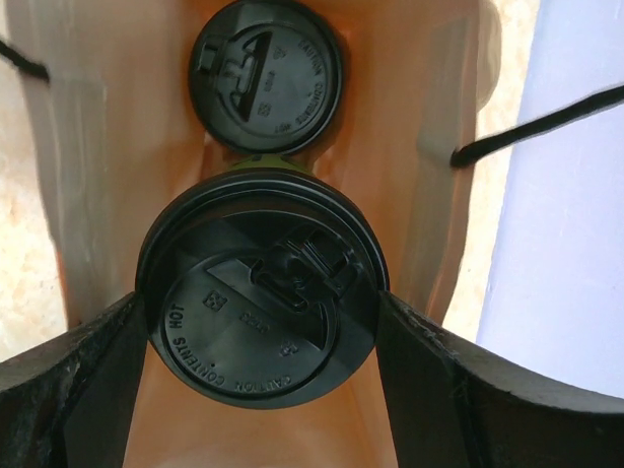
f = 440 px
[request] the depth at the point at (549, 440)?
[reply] Approximately 5.7 cm.
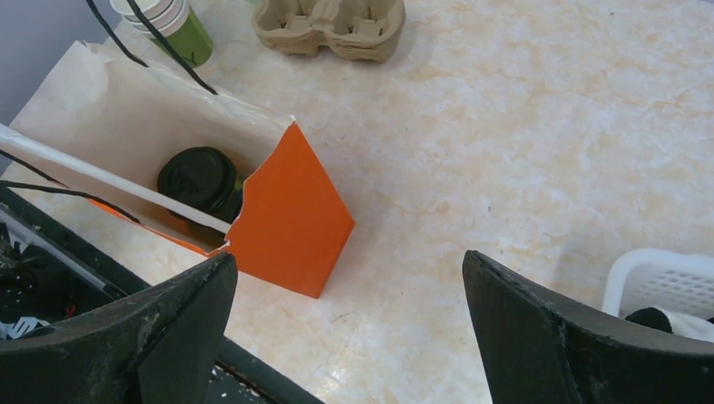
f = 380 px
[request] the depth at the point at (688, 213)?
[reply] Approximately 44.0 cm.
